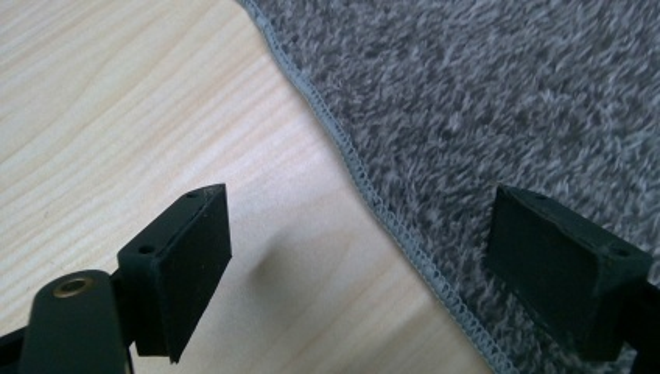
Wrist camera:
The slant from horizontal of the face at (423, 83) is 4 degrees.
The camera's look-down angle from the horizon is 69 degrees.
